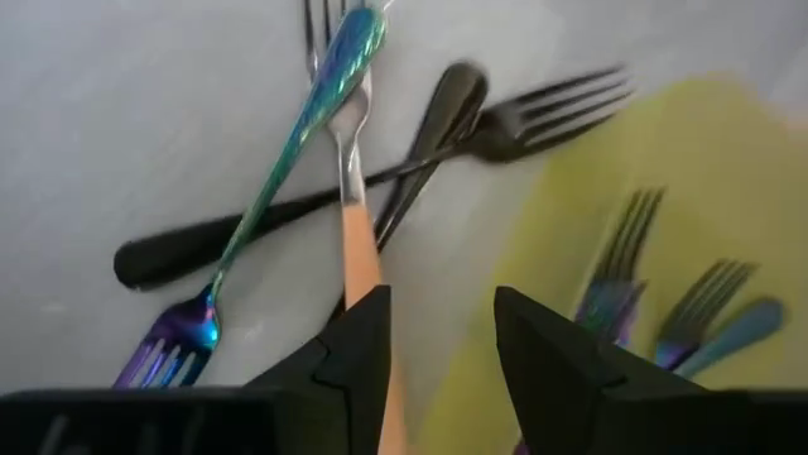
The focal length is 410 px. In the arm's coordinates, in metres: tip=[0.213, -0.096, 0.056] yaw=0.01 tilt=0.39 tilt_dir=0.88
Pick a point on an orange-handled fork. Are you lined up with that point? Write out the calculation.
Orange-handled fork: pixel (360, 247)
Spot straight below the gripper: (392, 268)
Offset right in the picture ≈ -0.015 m
Offset up in the picture ≈ 0.011 m
Picture right, in the arm's axes = (cos(yaw), sin(yaw)) = (cos(0.01), sin(0.01)) = (1.000, 0.010)
Picture up, in the arm's axes = (-sin(yaw), cos(yaw)) = (-0.010, 1.000)
Move = offset right × picture right + offset up × picture up = -0.015 × (1.000, 0.010) + 0.011 × (-0.010, 1.000) = (-0.015, 0.011) m
Target = tip + move = (0.213, -0.096) + (-0.015, 0.011) = (0.198, -0.085) m
Length of the move = √((-0.015)² + 0.011²) = 0.019 m
Lined up (within 0.02 m)? 0.019 < 0.02, so yes
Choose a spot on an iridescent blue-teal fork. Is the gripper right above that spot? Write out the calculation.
Iridescent blue-teal fork: pixel (272, 190)
Spot straight below the gripper: (392, 268)
Offset right in the picture ≈ -0.048 m
Offset up in the picture ≈ 0.033 m
Picture right, in the arm's axes = (cos(yaw), sin(yaw)) = (cos(0.01), sin(0.01)) = (1.000, 0.010)
Picture up, in the arm's axes = (-sin(yaw), cos(yaw)) = (-0.010, 1.000)
Move = offset right × picture right + offset up × picture up = -0.048 × (1.000, 0.010) + 0.033 × (-0.010, 1.000) = (-0.048, 0.033) m
Target = tip + move = (0.213, -0.096) + (-0.048, 0.033) = (0.165, -0.063) m
Length of the move = √((-0.048)² + 0.033²) = 0.058 m
Lined up (within 0.02 m)? 0.058 ≥ 0.02, so no
